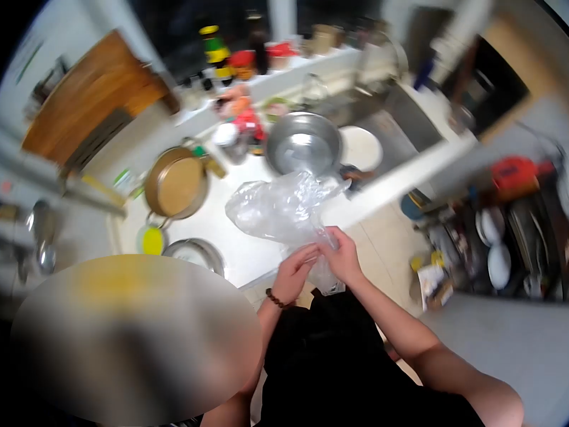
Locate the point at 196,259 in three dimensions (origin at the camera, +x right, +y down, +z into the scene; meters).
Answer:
(-0.304, 0.154, 0.694)

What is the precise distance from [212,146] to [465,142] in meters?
1.09

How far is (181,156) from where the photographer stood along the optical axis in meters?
0.82

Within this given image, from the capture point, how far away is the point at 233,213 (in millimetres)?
496

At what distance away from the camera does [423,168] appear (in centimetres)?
75.9

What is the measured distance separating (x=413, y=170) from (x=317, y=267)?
60.7cm

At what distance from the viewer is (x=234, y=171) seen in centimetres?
81.2

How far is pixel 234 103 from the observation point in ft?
2.27

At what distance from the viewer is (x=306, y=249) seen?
1.506 ft

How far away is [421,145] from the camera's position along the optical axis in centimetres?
91.5

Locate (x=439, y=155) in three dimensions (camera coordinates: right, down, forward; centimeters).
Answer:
(66.8, -25.3, 75.5)

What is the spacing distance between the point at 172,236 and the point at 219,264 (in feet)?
0.78

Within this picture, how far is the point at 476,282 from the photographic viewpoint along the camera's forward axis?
0.96 m

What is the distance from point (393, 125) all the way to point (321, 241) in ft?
3.01

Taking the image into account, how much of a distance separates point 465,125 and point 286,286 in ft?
3.49

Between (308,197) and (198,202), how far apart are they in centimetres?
53.3

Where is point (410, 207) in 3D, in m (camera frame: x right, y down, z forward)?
(0.924, -0.044, 1.416)

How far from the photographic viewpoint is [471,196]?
83.4 cm
